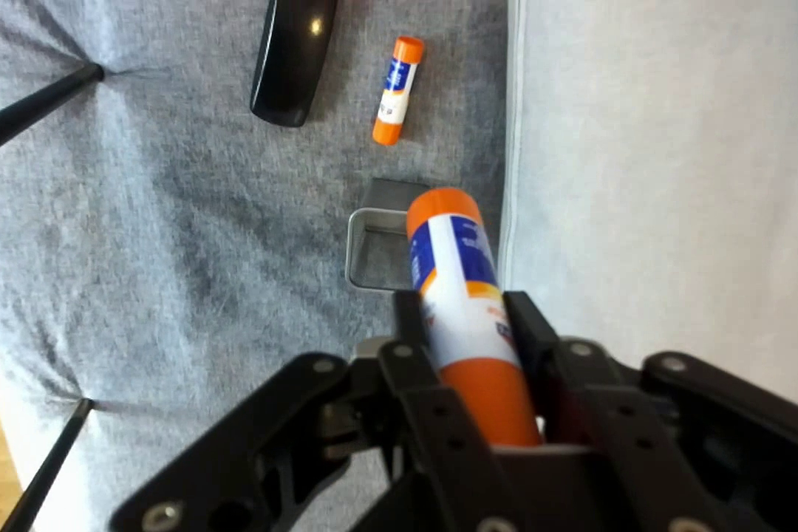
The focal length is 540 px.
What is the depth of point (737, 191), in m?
0.400
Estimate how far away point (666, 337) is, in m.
0.443
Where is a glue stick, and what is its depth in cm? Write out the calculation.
Position in the image: (410, 46)
Opposite edges: (381, 143), (412, 36)
Apparent size = √((412 - 381)² + (143 - 36)²) = 111 px
Physical size ≈ 10.8 cm
Distance = focal length · physical size / apparent size = 540 · 10.8 / 111 = 52.5 cm
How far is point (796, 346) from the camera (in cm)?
45.8
